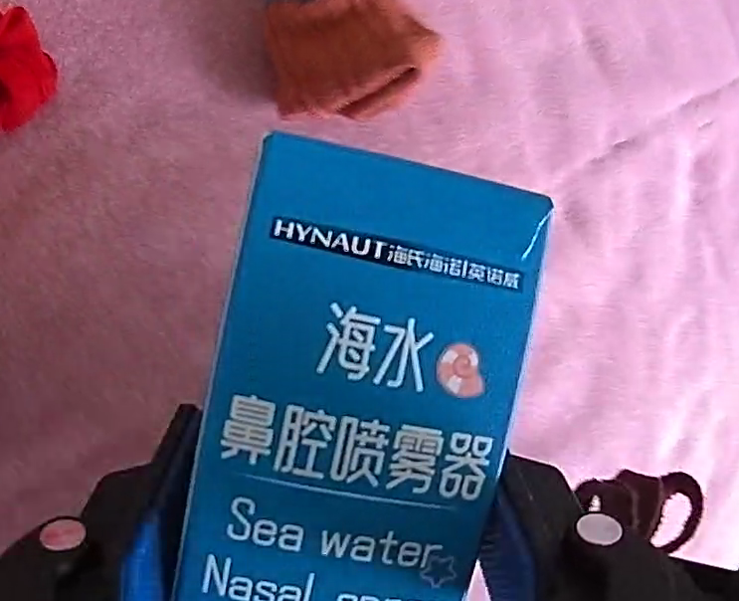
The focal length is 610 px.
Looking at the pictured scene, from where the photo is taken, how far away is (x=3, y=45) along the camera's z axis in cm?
14.7

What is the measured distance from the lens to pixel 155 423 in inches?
7.71

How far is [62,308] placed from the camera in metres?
0.182

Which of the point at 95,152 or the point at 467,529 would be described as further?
the point at 95,152

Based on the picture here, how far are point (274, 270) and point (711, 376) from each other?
1.225 feet

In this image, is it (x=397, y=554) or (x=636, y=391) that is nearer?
(x=397, y=554)

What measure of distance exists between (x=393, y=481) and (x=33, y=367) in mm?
141

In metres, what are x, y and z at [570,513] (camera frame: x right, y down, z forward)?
(0.032, 0.033, 0.088)

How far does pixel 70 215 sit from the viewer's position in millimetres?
184

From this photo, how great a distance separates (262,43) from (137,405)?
5.64 inches

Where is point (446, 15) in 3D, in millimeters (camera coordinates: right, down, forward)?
(38, -135, 270)

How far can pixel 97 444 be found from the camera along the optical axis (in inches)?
7.30

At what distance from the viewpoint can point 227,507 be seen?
0.087 m

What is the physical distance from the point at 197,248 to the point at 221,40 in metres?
0.081

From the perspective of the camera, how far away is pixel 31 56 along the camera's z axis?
15.4cm

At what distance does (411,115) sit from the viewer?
25.5 cm

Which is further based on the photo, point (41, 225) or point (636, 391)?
point (636, 391)

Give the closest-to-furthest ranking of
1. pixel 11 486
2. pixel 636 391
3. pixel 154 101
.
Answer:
1. pixel 11 486
2. pixel 154 101
3. pixel 636 391

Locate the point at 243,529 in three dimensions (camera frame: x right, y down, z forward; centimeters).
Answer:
(-1.9, 3.5, 8.7)

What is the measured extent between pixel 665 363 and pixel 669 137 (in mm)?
147

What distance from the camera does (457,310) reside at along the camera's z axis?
0.093m

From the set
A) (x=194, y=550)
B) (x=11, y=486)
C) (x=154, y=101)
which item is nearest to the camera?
(x=194, y=550)

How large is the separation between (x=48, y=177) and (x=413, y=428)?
0.511 feet
